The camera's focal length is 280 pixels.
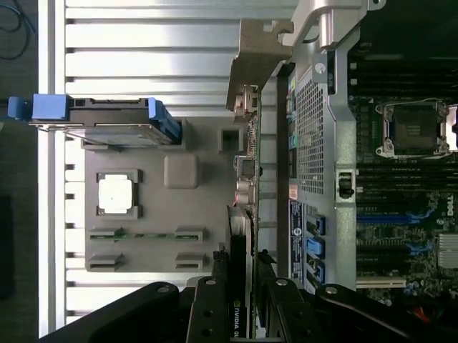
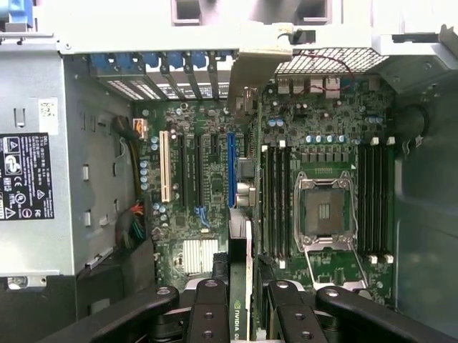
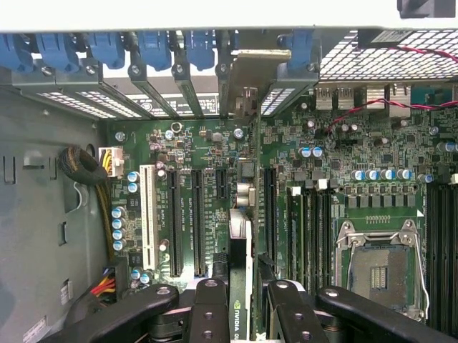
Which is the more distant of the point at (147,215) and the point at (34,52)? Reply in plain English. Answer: The point at (147,215), by depth.
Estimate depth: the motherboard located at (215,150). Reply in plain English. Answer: Roughly 0.241 m from the viewpoint.
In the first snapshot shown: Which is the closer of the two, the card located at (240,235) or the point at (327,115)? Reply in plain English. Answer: I'd say the card located at (240,235).
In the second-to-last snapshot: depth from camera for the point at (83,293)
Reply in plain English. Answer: The point at (83,293) sits about 0.215 m away.
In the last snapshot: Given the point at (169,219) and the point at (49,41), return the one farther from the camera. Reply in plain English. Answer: The point at (169,219), it's more distant.
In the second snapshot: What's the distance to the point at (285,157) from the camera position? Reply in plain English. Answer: The camera is 0.351 m from the point at (285,157).
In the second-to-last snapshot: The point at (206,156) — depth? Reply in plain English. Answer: 0.352 m or so.
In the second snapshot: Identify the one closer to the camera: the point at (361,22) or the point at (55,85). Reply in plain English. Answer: the point at (55,85)
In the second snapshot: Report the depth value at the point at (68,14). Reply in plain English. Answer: Around 0.356 m.
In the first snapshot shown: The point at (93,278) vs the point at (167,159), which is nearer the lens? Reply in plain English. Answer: It looks like the point at (167,159) is nearer.
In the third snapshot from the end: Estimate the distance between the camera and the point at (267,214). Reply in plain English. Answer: It's about 0.385 m away.
